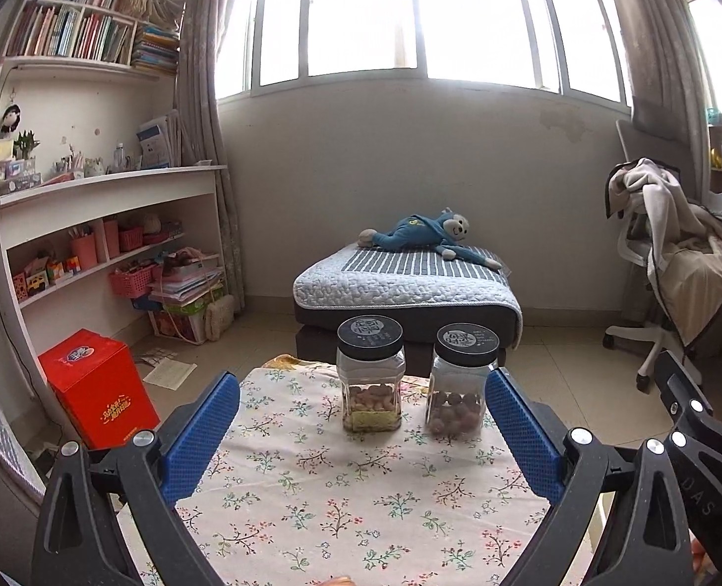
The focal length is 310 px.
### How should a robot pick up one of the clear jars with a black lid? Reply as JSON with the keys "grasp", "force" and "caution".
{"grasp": "close the jaws around the sides of the jar's body, below the lid", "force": "firm enough not to slip, but gentle", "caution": "keep it upright and avoid knocking the jar beside it"}

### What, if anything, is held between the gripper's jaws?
Nothing

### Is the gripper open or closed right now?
The gripper is open, with its two blue-padded jaws wide apart.

### is the camera less than 100 millimeters away from the floral tablecloth at (359, 496)
No.

### What is the direct line distance between the floral tablecloth at (359, 496) and the surface at (578, 340)?
1230 millimeters.

